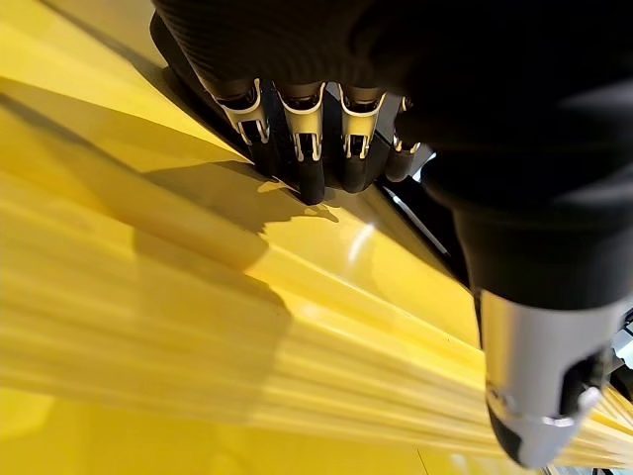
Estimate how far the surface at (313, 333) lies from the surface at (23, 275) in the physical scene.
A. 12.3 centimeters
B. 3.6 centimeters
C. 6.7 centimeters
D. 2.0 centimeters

C. 6.7 centimeters

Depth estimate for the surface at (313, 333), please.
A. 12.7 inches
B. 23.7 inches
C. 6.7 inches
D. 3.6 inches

D. 3.6 inches

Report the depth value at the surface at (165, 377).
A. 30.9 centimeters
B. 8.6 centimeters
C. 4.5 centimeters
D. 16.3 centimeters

B. 8.6 centimeters

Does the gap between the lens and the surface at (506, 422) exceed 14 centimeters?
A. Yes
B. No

B. No

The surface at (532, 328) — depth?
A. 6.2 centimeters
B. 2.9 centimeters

A. 6.2 centimeters

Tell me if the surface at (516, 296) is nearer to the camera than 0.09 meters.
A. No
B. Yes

B. Yes

